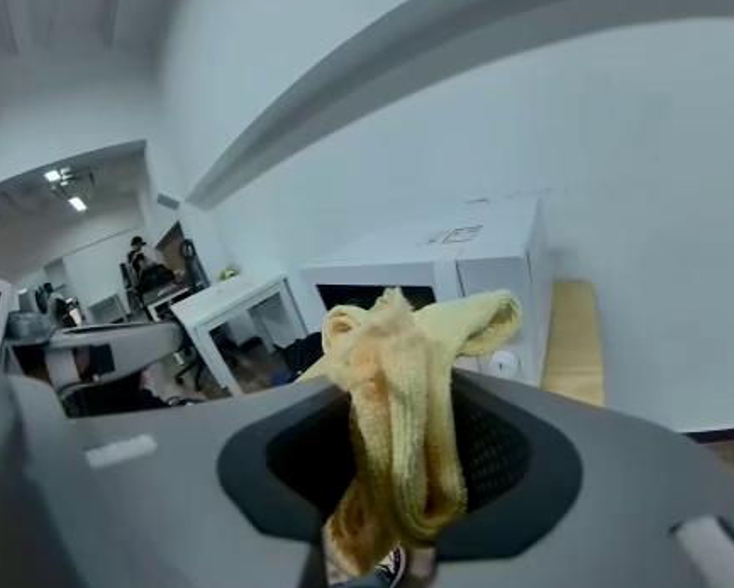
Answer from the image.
Is it point <573, 278> or point <322, 138> that's closer to the camera? Answer in JSON. Answer: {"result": "point <573, 278>"}
Depth reading at point <531, 29> in mm? A rough figure will do. Answer in JSON. Answer: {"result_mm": 316}
the depth at point <572, 253> in mm? A rough figure will do. Answer in JSON. Answer: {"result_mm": 524}
Which sits closer to the camera, point <629, 266> or point <182, 171>, in this frame? Answer in JSON. Answer: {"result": "point <629, 266>"}
What is the distance between the camera and point <372, 271> in mm? A rough figure will do. Answer in JSON. Answer: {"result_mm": 405}
